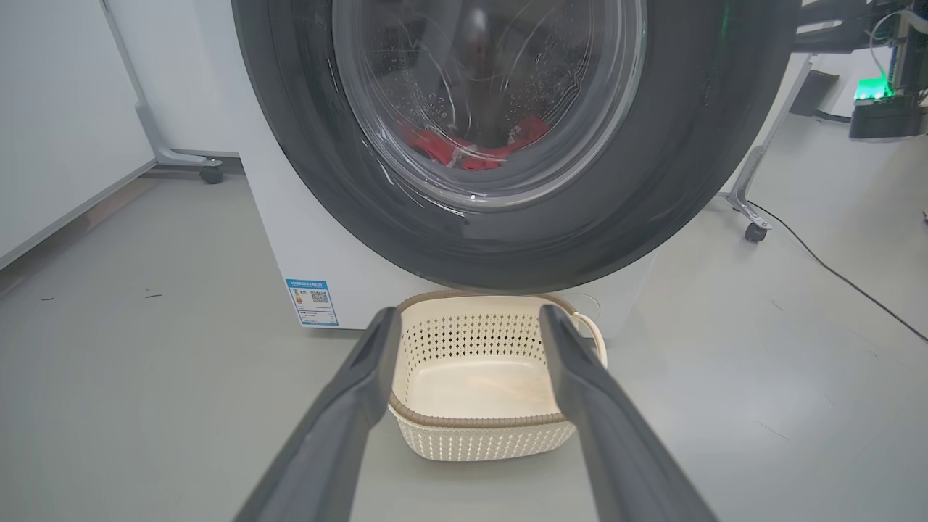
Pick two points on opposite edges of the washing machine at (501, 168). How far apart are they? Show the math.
Actual span ≈ 47.2 cm
Opposite edges: (244, 168), (734, 168)
Span in the image = 734 − 244 = 490 px
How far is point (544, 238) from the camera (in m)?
0.39
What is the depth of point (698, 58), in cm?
28.1
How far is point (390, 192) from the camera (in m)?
0.36
